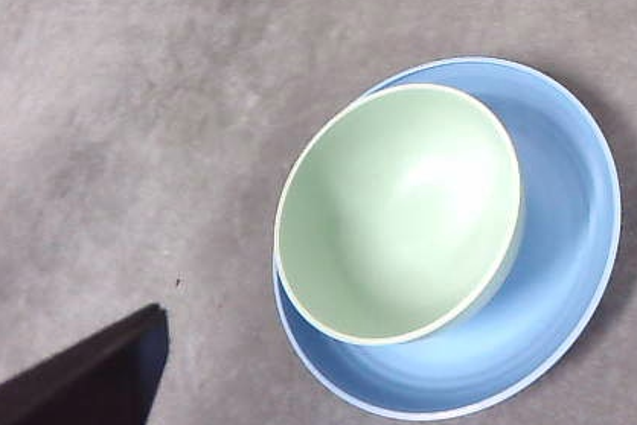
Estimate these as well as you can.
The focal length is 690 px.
### How much left-right adjustment before the fingers are lined up with the green bowl located at [400, 214] in centimetres?
left 1.2 centimeters

### Figure out whether the blue plate located at [457, 370] lies left or right of the hand.
Options: right | left
right

### For the tool to point directly at the blue plate located at [457, 370], does it move up or down in the camera picture?
Options: up | down
down

